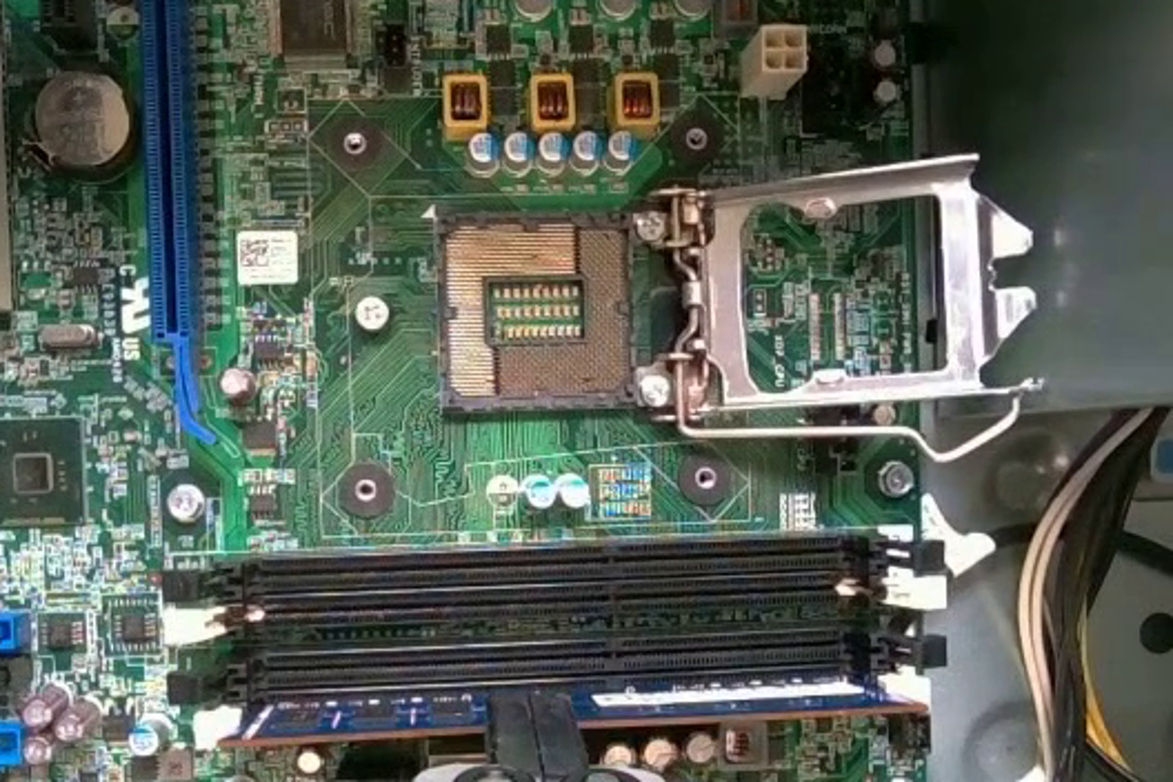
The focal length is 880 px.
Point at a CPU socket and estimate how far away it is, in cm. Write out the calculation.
Pixel: (520, 314)
Edges: (536, 216), (536, 407)
Size in the image = 407 - 216 = 191 px
Physical size ≈ 4.1 cm
Depth = focal length * physical size / size in the image = 880 * 4.1 / 191 = 18.9 cm
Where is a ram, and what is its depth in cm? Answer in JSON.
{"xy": [709, 705], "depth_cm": 17.5}
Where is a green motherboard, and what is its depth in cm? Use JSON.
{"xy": [356, 392], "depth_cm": 19.1}
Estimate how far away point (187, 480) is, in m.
0.190
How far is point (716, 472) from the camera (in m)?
0.194
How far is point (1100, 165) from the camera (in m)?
0.154
